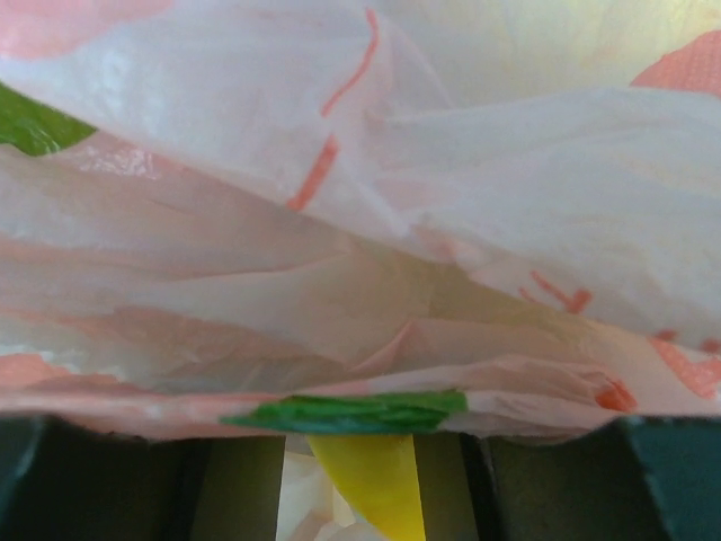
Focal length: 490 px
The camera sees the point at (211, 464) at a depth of 0.066 meters.
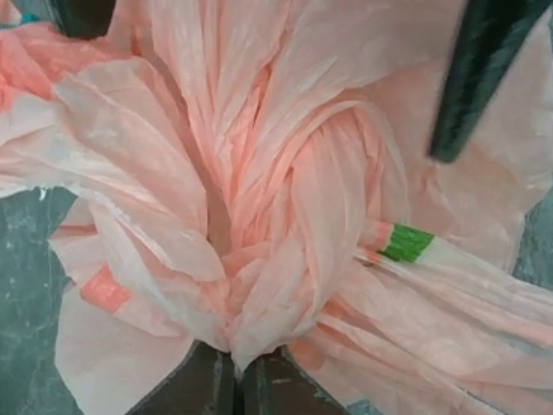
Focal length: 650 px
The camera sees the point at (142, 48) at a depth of 0.146 meters.
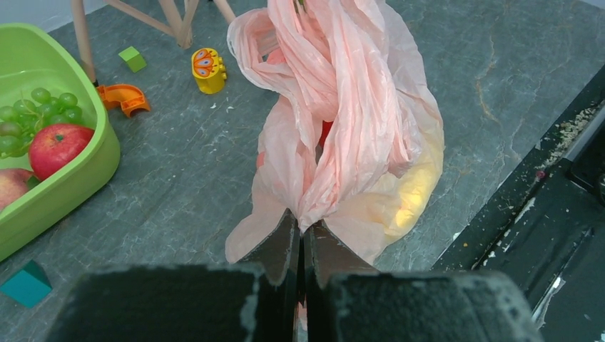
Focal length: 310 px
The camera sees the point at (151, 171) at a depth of 0.394 meters.
